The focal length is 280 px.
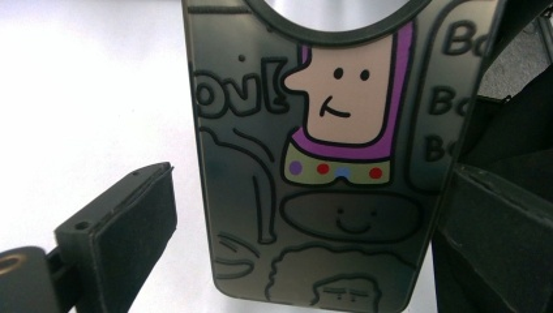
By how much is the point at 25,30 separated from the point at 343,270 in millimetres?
279

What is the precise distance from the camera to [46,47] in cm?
21.0

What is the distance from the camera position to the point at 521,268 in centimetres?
5.8

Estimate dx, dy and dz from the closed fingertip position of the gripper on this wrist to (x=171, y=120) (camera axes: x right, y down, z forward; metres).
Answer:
(-0.080, -0.032, 0.077)

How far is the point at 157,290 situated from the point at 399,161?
143mm

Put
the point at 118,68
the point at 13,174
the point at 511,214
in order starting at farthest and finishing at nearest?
the point at 118,68
the point at 13,174
the point at 511,214

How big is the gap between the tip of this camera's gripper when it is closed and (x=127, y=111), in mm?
142

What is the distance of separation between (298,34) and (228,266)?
3.47 inches

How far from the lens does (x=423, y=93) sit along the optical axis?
3.03 inches

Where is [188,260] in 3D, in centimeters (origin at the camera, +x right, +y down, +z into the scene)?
(-5.0, 5.9, 16.0)

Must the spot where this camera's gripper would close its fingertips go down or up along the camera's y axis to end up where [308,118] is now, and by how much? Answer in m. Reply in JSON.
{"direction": "up", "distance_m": 0.019}

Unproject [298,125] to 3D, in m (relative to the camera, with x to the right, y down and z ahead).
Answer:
(0.006, -0.009, 0.085)

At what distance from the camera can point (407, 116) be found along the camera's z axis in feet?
0.26

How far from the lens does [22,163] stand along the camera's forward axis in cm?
17.8

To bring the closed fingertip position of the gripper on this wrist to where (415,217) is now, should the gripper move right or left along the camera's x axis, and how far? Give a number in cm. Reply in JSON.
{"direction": "right", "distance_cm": 3.3}

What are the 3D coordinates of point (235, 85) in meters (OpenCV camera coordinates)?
(-0.012, -0.021, 0.082)

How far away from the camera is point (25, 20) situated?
0.716ft

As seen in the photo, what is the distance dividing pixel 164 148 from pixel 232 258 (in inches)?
4.07

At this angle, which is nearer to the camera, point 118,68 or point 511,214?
point 511,214

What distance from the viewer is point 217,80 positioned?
8.2 cm

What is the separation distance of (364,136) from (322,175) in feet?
0.06

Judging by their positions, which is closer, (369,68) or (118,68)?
(369,68)

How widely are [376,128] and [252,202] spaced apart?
0.145ft

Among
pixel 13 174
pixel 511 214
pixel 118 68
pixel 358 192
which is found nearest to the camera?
pixel 511 214

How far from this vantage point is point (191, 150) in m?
0.18

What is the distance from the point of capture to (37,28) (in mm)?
216
